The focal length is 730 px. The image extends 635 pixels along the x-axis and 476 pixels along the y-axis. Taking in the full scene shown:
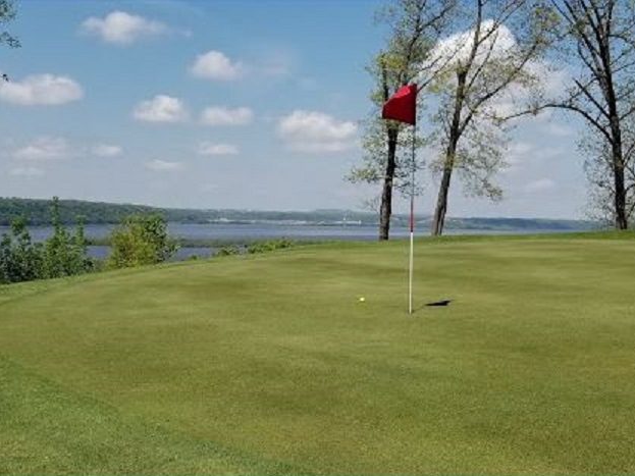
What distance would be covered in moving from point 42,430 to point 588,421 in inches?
189

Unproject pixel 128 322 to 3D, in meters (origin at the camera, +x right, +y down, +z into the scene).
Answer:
(-2.91, 1.31, 11.27)

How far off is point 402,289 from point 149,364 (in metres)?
7.00

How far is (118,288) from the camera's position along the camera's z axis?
1530 cm

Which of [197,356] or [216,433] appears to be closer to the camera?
[216,433]

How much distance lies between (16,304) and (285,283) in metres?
5.27

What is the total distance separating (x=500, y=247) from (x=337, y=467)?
63.1ft

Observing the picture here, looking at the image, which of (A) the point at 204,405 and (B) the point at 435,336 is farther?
(B) the point at 435,336

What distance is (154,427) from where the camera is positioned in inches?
252

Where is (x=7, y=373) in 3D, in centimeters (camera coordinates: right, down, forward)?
(-351, 154, 828)

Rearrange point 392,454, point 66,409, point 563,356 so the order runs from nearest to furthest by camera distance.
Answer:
point 392,454, point 66,409, point 563,356

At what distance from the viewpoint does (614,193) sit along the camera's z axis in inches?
1852

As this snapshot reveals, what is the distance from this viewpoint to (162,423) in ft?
21.4

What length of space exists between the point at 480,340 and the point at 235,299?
5.32 m

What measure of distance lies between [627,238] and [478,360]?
69.8ft

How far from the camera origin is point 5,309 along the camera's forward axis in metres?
13.3

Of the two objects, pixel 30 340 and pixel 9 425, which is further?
pixel 30 340

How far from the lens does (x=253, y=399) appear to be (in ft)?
23.4

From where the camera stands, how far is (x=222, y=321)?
11.2m

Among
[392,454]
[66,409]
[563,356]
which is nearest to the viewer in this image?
[392,454]

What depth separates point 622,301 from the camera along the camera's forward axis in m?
12.4

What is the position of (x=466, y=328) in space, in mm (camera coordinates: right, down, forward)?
(2093, 1276, 10273)

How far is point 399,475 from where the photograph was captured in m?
5.34
